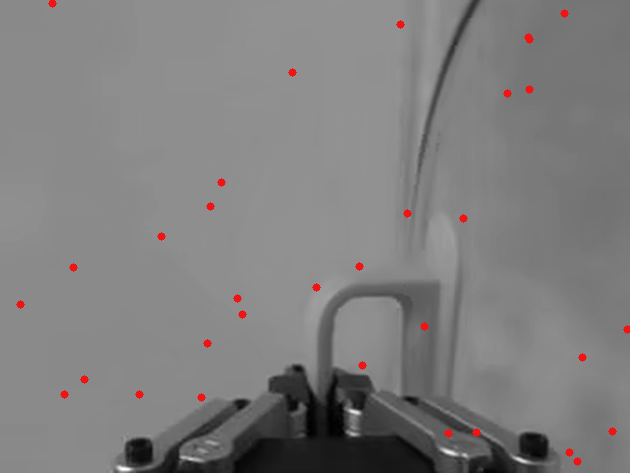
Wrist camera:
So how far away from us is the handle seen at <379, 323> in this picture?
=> 58.3 cm.
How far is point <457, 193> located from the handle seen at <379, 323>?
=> 19.7 cm.
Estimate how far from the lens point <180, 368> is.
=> 56.9 cm.
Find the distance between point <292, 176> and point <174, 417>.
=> 26.2 cm.
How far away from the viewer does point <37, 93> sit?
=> 50.4 cm.
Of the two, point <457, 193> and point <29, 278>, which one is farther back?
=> Point <29, 278>.
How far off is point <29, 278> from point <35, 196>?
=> 7.6 cm.
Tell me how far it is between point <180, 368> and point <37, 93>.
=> 28.2 cm.
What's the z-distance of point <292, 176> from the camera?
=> 54.5 cm.
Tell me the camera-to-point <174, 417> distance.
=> 57.8 cm.
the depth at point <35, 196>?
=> 52.1 cm.
